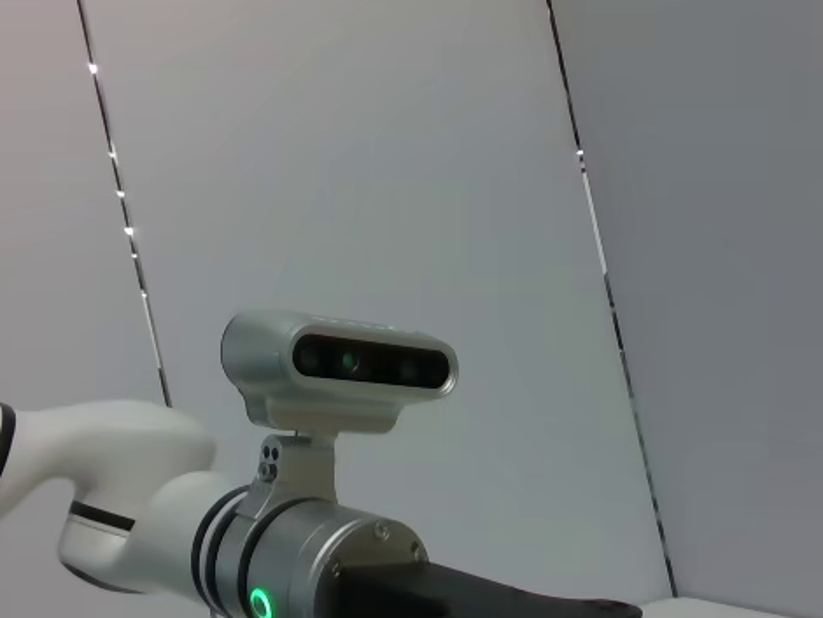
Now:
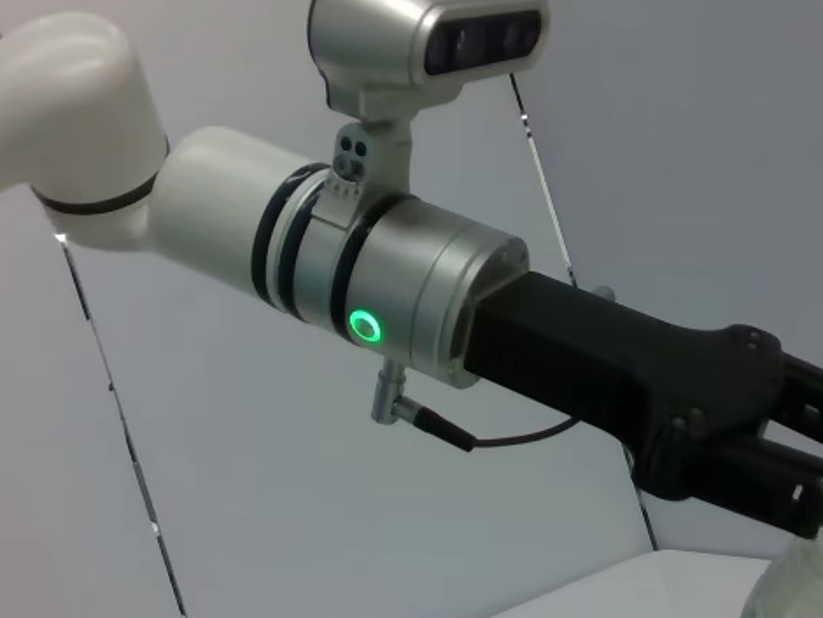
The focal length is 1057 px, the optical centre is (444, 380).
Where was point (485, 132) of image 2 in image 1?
[544, 176]
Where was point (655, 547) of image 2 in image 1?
[675, 593]
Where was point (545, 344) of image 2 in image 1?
moved
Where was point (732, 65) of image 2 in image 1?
[791, 136]
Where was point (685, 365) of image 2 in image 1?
moved
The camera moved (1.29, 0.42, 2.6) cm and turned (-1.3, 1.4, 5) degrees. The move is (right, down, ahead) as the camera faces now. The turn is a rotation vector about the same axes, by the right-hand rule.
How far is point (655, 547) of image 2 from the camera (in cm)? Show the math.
Same point in image 1: (675, 593)
Lens distortion: small
With the camera's turn undone = (675, 593) rotated by (1.3, -1.4, -5) degrees = (664, 548)
Shift in x = 664 - 655 = 9 px, too small to triangulate
Estimated depth ~ 95.5 cm
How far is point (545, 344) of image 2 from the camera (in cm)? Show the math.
Same point in image 1: it moved, so can't triangulate
Estimated depth ~ 35.6 cm
